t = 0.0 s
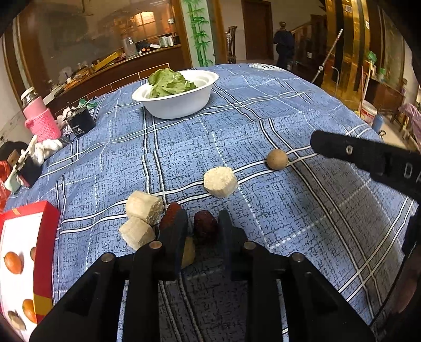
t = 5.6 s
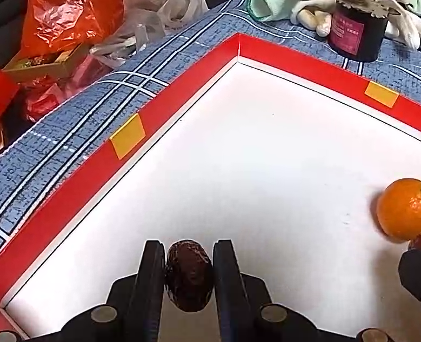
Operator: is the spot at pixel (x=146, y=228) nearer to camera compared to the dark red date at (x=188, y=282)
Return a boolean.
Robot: false
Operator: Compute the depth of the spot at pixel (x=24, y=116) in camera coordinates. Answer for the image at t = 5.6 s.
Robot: Roughly 66.9 centimeters.
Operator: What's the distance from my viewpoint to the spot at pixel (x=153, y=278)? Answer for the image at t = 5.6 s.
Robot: The spot at pixel (x=153, y=278) sits about 9.5 centimeters away.
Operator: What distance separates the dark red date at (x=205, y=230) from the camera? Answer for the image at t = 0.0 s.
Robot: It's 11.0 centimeters away.
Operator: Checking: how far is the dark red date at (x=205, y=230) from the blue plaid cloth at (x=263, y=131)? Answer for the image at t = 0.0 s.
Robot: Roughly 15.2 centimeters in a straight line.
